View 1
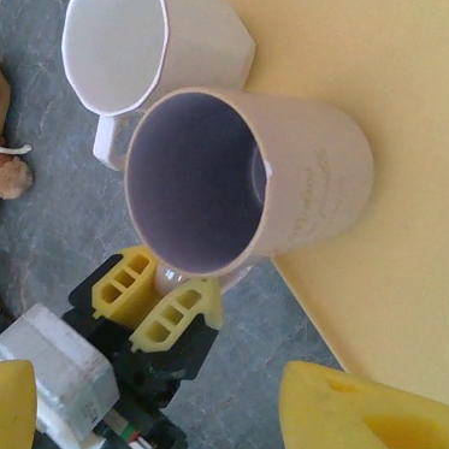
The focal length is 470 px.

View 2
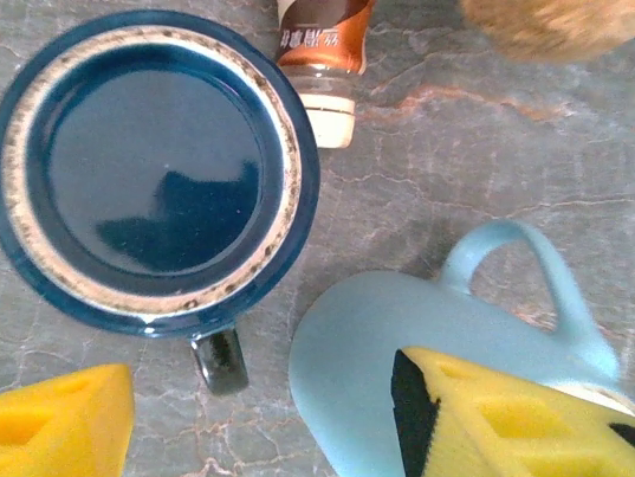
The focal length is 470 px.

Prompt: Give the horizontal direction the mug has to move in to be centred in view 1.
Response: right

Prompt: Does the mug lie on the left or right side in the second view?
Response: left

